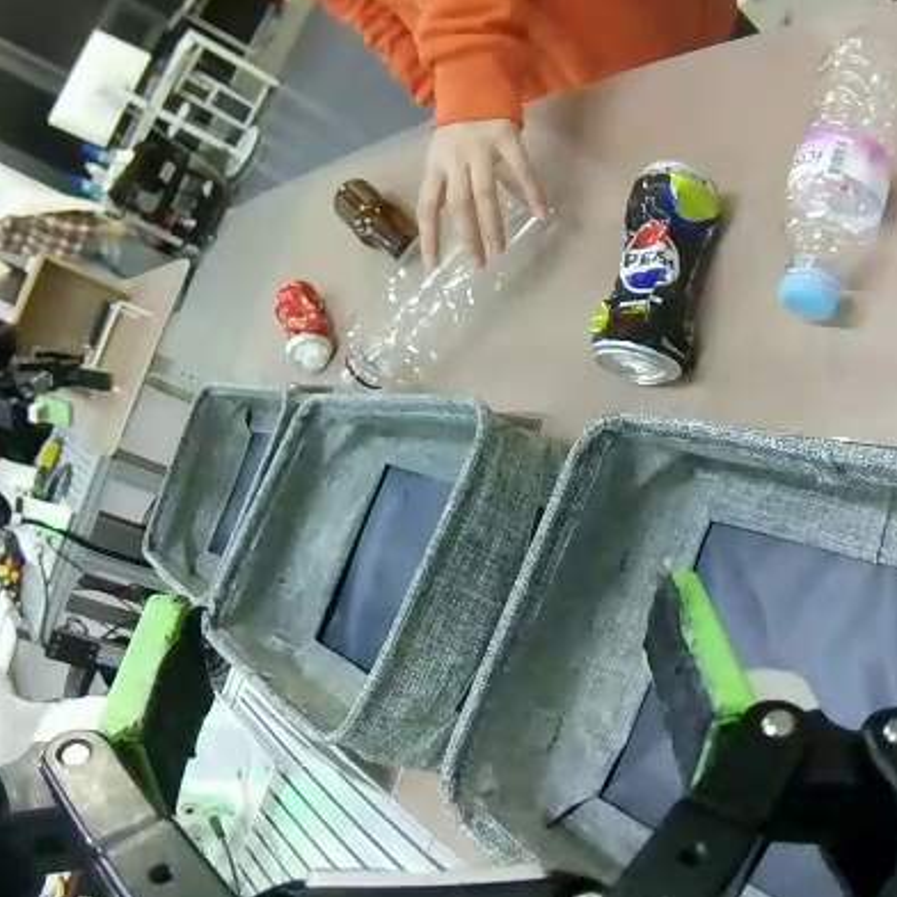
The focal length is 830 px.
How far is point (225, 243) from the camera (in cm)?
497.2
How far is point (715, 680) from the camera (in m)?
0.11
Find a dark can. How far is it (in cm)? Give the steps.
Pixel: (657, 273)
Edges: (636, 383), (680, 163)
Size in the image = √((680 − 636)² + (383 − 163)²) = 224 px
Real size ≈ 13.7 cm
Depth = focal length × real size / size in the image = 830 × 13.7 / 224 = 50.8 cm
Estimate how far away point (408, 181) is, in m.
0.91
